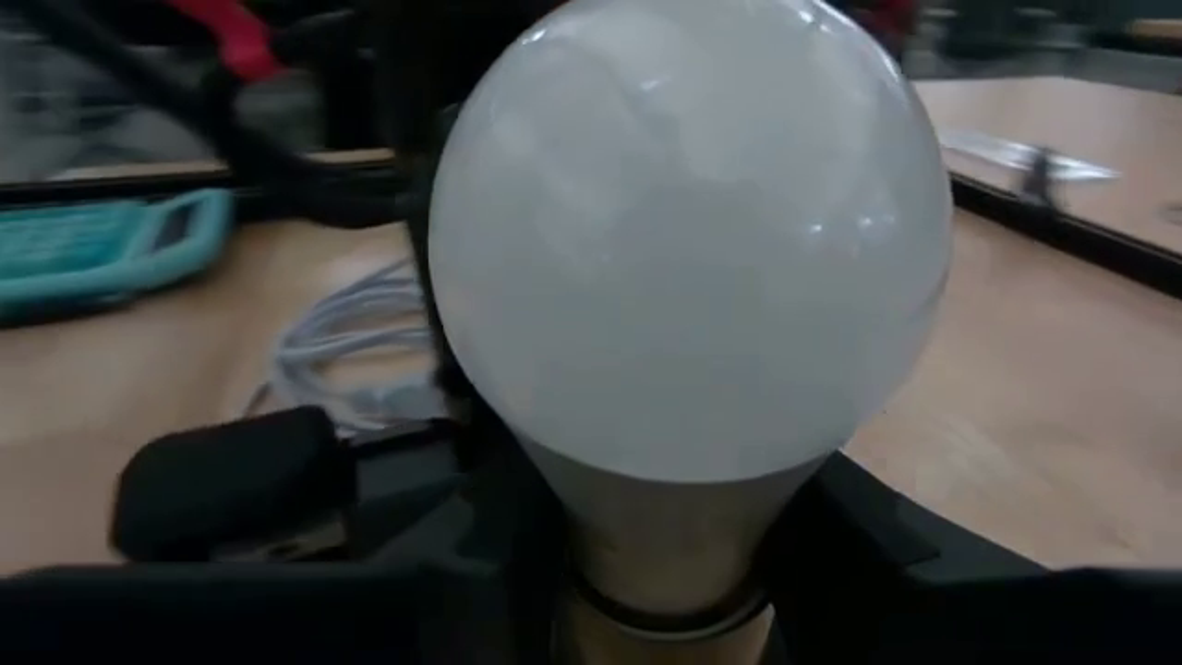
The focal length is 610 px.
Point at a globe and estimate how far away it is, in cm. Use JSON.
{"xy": [693, 259], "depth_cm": 5.6}
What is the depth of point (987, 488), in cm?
21.8
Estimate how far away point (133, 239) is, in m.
0.345
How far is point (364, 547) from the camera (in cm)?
11.5
